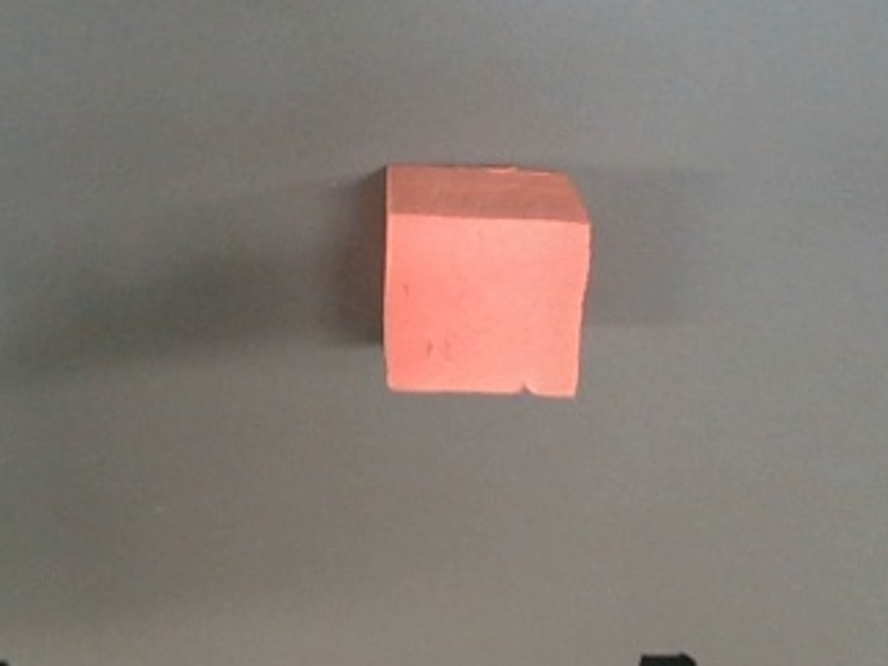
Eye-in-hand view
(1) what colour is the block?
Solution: it's a pinkish orange.
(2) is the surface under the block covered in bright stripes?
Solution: no, the surface is plain grey.
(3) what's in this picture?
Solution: a single pinkish-orange block sits on a plain grey surface, with small bits of something black at the bottom edge of the view.
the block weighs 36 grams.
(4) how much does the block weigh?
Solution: it weighs 36 grams.
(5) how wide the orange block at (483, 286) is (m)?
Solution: The span of the orange block at (483, 286) from edge to edge is 0.063 meters.
